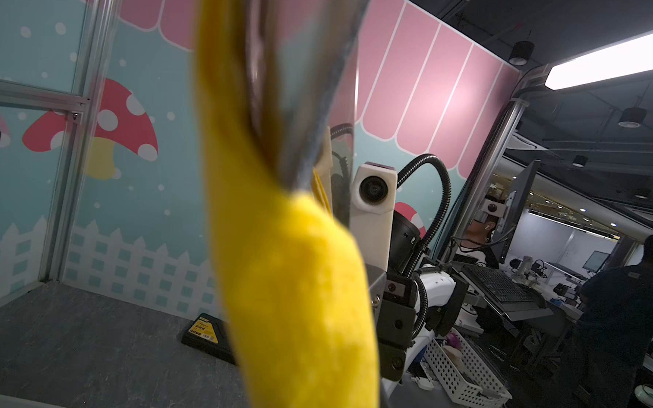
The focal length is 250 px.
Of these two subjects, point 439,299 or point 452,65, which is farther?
point 452,65

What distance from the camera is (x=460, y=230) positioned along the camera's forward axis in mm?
723

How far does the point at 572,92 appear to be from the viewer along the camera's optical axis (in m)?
0.532

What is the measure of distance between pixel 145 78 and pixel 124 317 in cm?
55.2

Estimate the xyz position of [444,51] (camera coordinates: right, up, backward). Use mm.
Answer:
(311, 376, -638)

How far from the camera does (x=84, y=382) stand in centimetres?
47.0

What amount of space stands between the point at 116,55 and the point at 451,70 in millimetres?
835

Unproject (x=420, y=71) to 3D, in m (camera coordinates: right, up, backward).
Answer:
(0.248, 0.326, -0.643)

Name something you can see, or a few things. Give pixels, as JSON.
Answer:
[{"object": "napkin", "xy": [296, 293]}]

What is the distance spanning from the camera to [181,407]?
0.491 meters

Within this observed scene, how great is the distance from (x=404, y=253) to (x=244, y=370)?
22.1 centimetres

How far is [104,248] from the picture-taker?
0.676 meters

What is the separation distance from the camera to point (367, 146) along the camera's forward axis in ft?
2.203

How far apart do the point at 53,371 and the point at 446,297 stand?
2.429 ft

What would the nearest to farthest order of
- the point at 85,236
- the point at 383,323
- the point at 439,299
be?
the point at 383,323, the point at 439,299, the point at 85,236

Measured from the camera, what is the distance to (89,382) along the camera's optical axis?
18.57 inches

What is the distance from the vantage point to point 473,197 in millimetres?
707

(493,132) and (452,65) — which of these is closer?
(452,65)
